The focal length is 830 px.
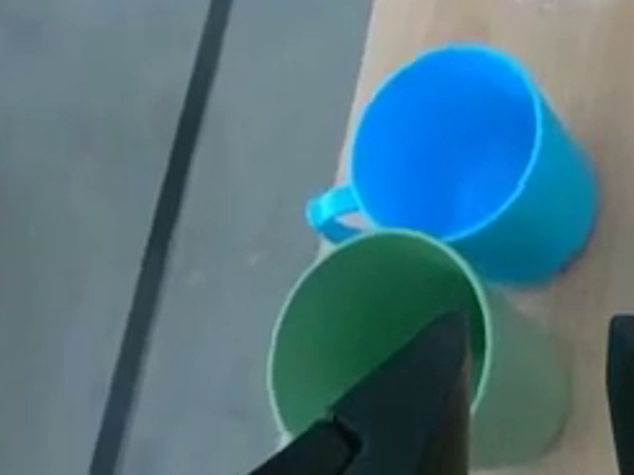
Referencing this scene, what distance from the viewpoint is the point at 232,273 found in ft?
6.131

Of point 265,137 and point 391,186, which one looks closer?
point 391,186

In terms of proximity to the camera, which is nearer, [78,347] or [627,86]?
[627,86]

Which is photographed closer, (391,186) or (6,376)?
(391,186)

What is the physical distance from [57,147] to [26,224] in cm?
21.8

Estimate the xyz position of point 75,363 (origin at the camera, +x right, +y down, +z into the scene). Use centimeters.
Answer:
(-54.2, 28.8, 205.2)

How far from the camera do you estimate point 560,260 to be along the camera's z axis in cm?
39.6

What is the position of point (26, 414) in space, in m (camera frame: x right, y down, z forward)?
(-0.657, 0.409, 2.084)

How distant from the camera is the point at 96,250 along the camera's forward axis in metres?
2.142

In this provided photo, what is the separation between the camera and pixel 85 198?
222.8 cm

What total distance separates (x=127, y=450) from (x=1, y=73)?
1.310m

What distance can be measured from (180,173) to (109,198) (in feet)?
0.738

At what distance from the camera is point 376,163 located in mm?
373

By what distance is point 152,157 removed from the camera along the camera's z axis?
2.141 m

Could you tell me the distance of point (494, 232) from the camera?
1.104ft

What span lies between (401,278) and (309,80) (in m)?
1.648

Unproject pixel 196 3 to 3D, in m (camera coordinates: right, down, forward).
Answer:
(-0.306, -0.614, 2.243)

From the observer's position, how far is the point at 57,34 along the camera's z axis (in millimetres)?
2533

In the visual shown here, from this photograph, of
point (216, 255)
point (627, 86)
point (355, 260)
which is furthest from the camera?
point (216, 255)

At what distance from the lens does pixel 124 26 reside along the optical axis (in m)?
2.383

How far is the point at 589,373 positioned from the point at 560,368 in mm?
29

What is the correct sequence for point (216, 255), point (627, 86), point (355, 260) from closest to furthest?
1. point (355, 260)
2. point (627, 86)
3. point (216, 255)

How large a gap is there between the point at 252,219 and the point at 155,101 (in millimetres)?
518
